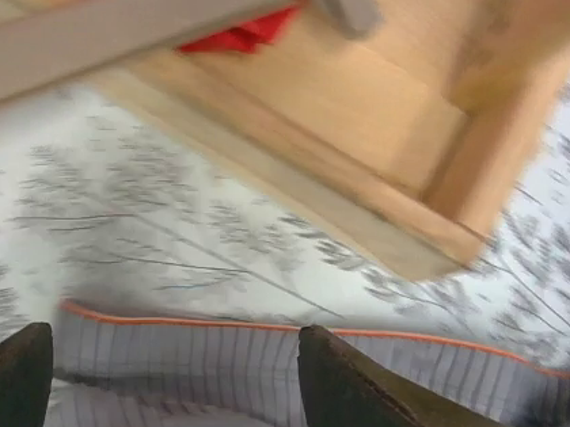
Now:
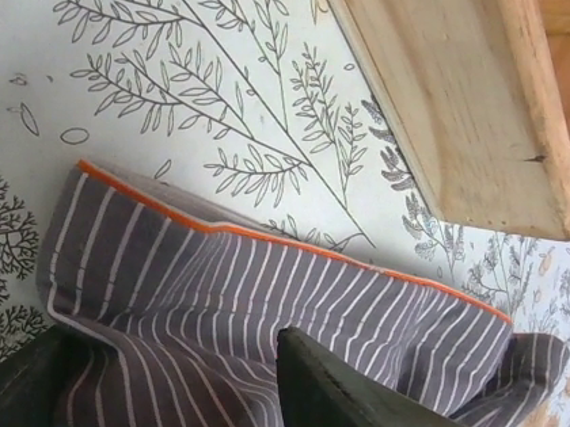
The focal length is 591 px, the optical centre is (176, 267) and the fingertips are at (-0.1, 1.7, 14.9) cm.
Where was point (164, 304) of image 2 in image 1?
[131, 373]
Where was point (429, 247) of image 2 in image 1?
[416, 307]
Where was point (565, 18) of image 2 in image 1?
[470, 98]
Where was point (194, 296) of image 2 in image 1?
[153, 367]
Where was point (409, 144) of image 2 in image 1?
[335, 236]
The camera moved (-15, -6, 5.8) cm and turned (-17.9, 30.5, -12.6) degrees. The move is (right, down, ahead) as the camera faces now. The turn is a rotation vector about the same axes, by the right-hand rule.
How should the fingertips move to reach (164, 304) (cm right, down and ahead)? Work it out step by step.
Match in image 1: (131, 373)
Lens distortion: small
Corrected for the turn = (131, 373) rotated by (17.9, -30.5, 12.6) degrees = (-241, 130)
Parallax in x = -241 - 164 = -405 px
Pixels from centre = -241 - 176 = -417 px
Depth = (focal length * move right - pixels from centre * move ahead) / parallax = (591 * (-15) - (-417) * 5.8) / (-405) = (-8865 - (-2418.6)) / (-405) = -6446.4 / (-405) = 15.9 cm
Right of the camera = (x - centre x) * depth / focal length = (164 - 176) * 15.9 / 591 = -0.3 cm
Down from the camera = (y - centre y) * depth / focal length = (304 - 267) * 15.9 / 591 = 1.0 cm
Offset = (right, down, depth) - fingertips = (-0.3, 1.0, 15.9) - (-0.1, 1.7, 14.9) = (-0.2, -0.7, 1.0) cm
If I closed now, would that point be between the fingertips? maybe
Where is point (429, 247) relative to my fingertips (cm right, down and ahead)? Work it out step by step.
Match in image 1: (416, 307)
Lens distortion: small
Corrected for the turn = (416, 307) rotated by (17.9, -30.5, 12.6) degrees = (97, 135)
Parallax in x = 97 - 429 = -332 px
Pixels from centre = 97 - 176 = -79 px
Depth = (focal length * move right - pixels from centre * move ahead) / parallax = (591 * (-15) - (-79) * 5.8) / (-332) = (-8865 - (-458.2)) / (-332) = -8406.8 / (-332) = 25.3 cm
Right of the camera = (x - centre x) * depth / focal length = (429 - 176) * 25.3 / 591 = 10.8 cm
Down from the camera = (y - centre y) * depth / focal length = (247 - 267) * 25.3 / 591 = -0.9 cm
Offset = (right, down, depth) - fingertips = (10.8, -0.9, 25.3) - (-0.1, 1.7, 14.9) = (10.9, -2.6, 10.4) cm
If I closed now, would that point be between the fingertips? no
